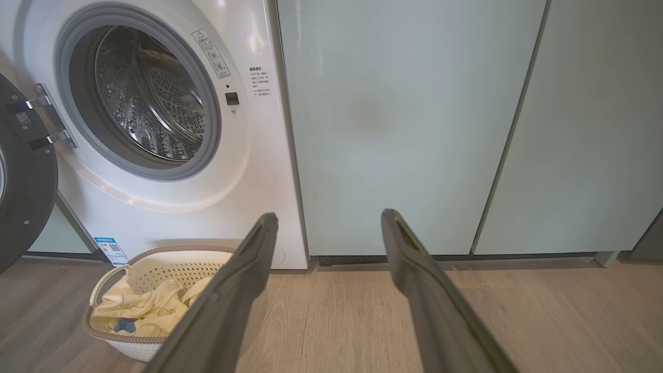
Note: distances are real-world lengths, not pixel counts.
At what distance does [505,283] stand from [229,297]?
0.798 meters

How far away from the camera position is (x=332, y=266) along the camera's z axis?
740mm

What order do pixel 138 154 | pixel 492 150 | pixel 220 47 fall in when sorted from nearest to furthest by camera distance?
pixel 220 47, pixel 492 150, pixel 138 154

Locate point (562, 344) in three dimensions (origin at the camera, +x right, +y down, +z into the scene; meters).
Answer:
(0.492, 0.341, 0.519)

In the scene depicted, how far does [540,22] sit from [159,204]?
838mm

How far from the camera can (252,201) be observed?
585mm

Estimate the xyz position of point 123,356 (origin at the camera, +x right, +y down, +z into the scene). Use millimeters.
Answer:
(-466, 383, 542)

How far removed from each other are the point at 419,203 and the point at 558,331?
1.383ft

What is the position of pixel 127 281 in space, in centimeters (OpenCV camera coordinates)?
(-44.5, 20.9, 54.0)

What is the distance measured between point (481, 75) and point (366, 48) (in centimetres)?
20.0

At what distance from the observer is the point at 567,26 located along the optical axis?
0.382 m

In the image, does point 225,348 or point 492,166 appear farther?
point 492,166

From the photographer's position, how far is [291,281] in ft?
2.313

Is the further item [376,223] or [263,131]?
[376,223]

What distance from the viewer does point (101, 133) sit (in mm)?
551

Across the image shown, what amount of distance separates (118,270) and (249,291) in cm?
66.8

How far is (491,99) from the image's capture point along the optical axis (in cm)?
44.8

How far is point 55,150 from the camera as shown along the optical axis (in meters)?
0.516

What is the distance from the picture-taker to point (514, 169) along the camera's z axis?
517 mm

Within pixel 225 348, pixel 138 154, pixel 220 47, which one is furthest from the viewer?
pixel 138 154

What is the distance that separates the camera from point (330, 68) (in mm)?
432

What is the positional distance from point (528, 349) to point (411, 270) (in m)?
0.666

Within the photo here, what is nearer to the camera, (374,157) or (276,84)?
(276,84)
